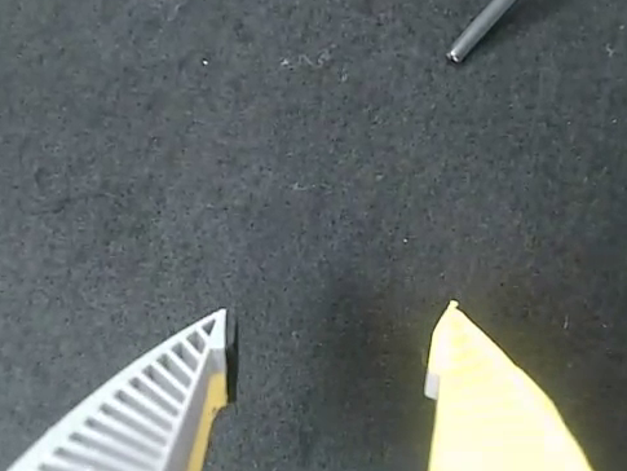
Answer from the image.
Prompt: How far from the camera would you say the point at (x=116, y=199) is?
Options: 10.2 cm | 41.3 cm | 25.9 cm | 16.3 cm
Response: 16.3 cm

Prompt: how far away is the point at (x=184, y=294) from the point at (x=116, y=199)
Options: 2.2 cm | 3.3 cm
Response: 3.3 cm

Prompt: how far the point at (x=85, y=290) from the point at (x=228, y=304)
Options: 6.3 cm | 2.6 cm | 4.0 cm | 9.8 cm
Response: 4.0 cm

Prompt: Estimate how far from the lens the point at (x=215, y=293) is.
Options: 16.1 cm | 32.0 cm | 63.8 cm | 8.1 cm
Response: 16.1 cm

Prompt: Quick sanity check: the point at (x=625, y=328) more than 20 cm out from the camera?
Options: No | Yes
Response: No

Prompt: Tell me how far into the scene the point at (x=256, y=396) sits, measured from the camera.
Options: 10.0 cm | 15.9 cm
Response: 15.9 cm

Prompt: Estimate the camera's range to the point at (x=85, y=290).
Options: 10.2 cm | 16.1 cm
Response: 16.1 cm

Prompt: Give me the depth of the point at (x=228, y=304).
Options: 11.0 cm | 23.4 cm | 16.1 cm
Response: 16.1 cm

